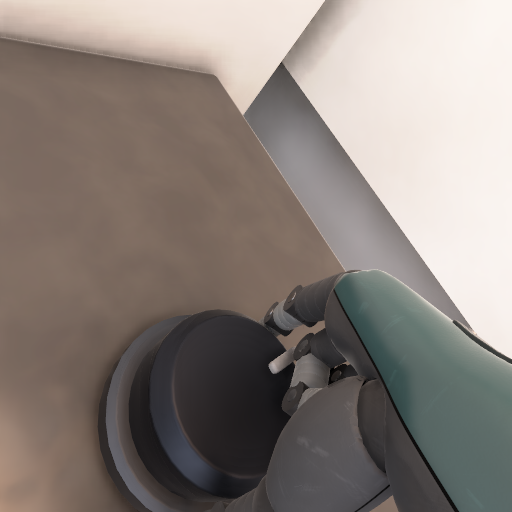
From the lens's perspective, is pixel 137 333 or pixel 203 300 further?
pixel 203 300

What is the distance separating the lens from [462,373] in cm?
7.7

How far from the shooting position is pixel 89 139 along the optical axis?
0.864 ft

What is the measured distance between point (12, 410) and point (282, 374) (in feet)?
0.405

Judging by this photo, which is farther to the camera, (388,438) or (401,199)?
(401,199)

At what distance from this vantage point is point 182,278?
0.248 meters

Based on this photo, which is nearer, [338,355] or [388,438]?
[388,438]

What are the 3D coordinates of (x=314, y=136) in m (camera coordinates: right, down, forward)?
(0.107, -0.219, 0.673)

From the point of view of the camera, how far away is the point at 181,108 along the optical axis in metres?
0.346

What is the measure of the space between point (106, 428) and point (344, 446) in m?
0.120

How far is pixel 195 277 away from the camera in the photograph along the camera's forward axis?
255mm

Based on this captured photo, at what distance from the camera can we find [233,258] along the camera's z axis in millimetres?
285

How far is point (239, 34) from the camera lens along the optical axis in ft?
1.292

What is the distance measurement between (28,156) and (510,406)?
0.864ft

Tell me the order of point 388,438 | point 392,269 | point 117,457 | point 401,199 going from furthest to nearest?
point 392,269, point 401,199, point 117,457, point 388,438

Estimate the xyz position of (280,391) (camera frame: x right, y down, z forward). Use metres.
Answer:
(0.012, 0.067, 0.182)

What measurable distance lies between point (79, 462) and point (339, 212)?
58.7cm

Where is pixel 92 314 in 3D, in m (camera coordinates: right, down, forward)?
(-0.090, 0.032, 0.202)

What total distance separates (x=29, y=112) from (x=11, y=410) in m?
0.189

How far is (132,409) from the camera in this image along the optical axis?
16.5 centimetres

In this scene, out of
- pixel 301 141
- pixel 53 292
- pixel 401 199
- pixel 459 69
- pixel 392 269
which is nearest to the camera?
pixel 53 292

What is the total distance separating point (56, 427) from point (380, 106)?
45.5 cm

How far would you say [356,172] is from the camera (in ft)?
2.088
